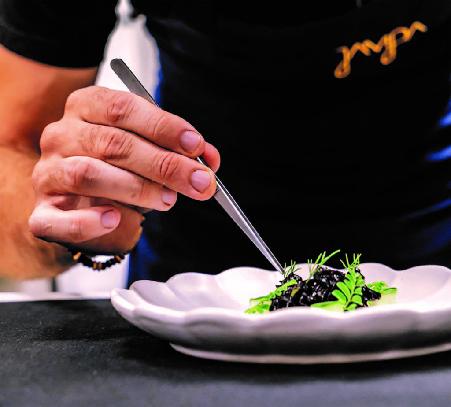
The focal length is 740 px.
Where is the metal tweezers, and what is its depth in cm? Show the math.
Pixel: (219, 188)
Edge pixels: (115, 58), (282, 273)
Apparent span = √((282 - 115)² + (273 - 58)²) = 272 px
True span ≈ 15.6 cm
Distance from the camera = focal length · true span / apparent span = 740 · 15.6 / 272 = 42.4 cm
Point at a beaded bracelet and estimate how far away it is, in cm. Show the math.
Pixel: (96, 263)
Edge pixels: (73, 258), (119, 262)
Apparent span = √((119 - 73)² + (262 - 258)²) = 46 px
True span ≈ 3.1 cm
Distance from the camera = focal length · true span / apparent span = 740 · 3.1 / 46 = 49.9 cm
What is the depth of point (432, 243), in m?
0.545
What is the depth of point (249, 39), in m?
0.552
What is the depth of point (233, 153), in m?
0.560
